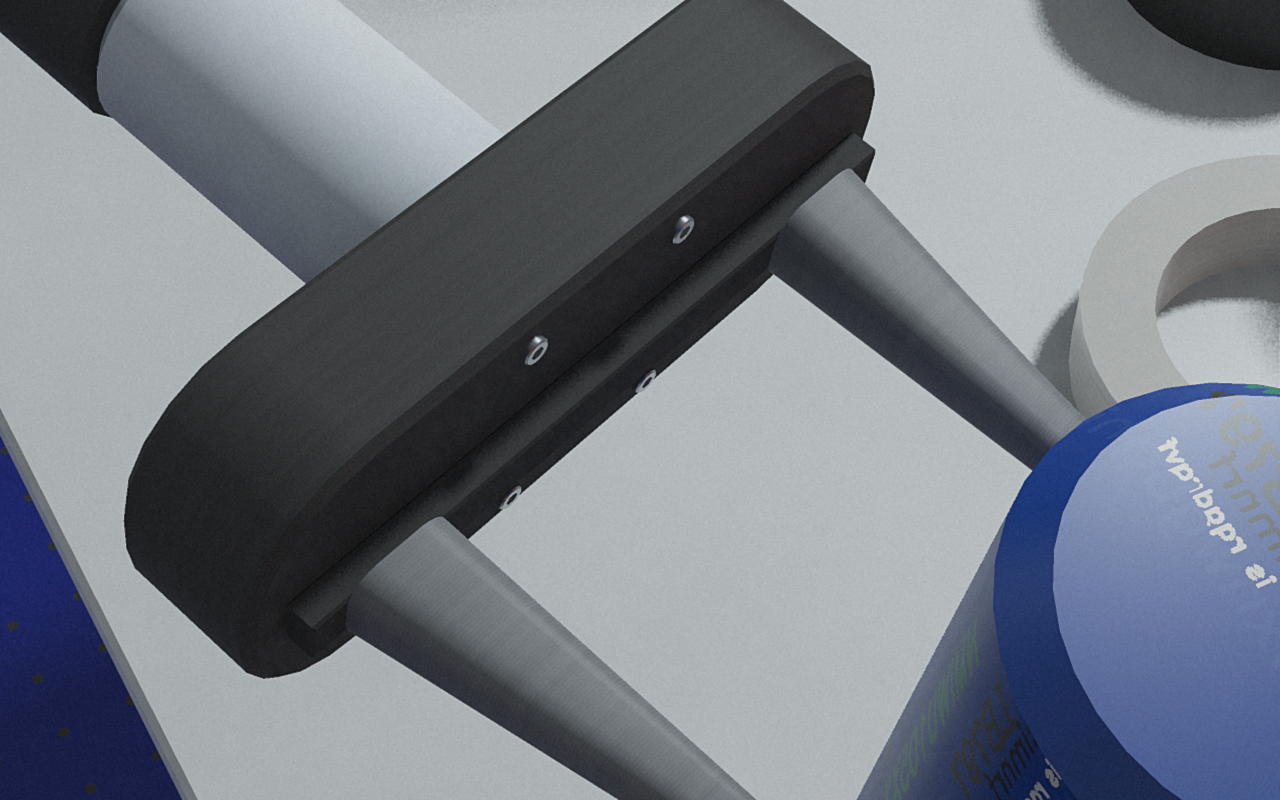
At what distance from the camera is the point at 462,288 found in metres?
0.35

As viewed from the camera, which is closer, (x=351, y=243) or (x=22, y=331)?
(x=351, y=243)

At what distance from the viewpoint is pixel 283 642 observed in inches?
13.81

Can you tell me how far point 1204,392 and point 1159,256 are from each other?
30.2 centimetres

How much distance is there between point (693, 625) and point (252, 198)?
0.730ft

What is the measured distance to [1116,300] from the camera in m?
0.60

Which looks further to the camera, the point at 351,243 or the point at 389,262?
the point at 351,243

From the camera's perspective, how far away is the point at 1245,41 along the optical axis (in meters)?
0.67

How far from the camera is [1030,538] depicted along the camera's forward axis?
295 millimetres

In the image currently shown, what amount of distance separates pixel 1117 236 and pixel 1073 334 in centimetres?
2.8

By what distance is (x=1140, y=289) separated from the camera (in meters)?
0.60

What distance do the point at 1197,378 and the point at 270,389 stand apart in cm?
34.2

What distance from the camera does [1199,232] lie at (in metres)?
0.61

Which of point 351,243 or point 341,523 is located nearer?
point 341,523

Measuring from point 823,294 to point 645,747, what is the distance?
9.3 cm

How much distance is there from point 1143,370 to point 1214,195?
63 millimetres

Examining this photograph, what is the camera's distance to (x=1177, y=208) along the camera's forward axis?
615 millimetres

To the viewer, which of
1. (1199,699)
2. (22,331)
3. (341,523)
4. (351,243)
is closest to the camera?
(1199,699)

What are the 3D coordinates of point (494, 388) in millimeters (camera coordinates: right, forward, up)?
(-22, 351, 2)

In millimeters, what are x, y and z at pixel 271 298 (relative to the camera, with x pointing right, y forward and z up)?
(-100, 635, 28)

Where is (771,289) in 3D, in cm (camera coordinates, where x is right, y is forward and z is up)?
(3.6, 63.2, 3.0)

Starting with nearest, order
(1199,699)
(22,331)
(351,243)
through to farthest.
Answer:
(1199,699), (351,243), (22,331)

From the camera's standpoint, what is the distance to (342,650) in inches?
22.36
